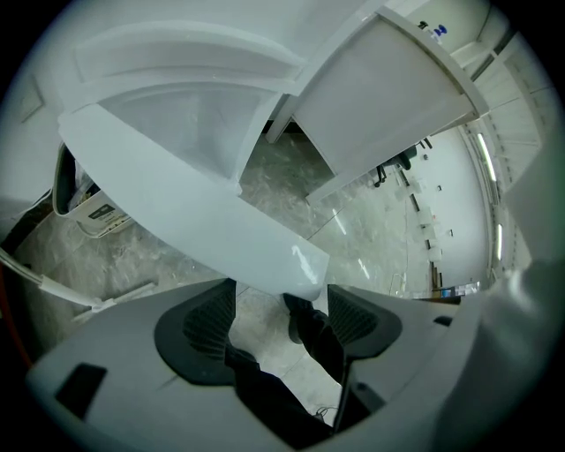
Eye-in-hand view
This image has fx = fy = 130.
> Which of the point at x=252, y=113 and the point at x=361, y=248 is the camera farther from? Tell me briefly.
the point at x=361, y=248
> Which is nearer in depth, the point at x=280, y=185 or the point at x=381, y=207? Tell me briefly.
Should be the point at x=280, y=185.
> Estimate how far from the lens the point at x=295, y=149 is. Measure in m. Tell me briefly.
Approximately 0.781 m.
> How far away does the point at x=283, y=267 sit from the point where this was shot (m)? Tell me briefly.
Somewhere near 0.083 m.
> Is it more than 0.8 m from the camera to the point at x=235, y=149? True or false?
False
